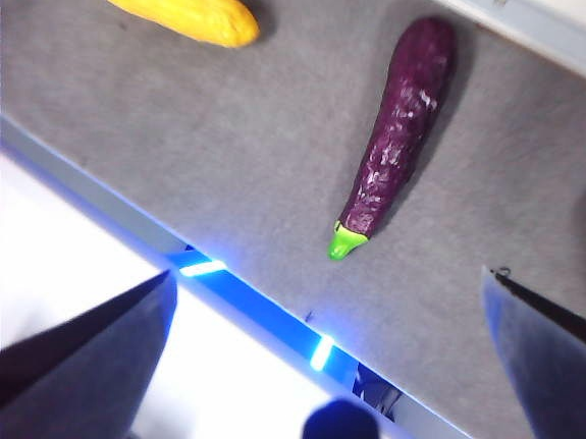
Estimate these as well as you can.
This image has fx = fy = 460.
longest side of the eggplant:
15.2 centimetres
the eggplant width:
3.4 centimetres
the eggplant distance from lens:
28.3 centimetres
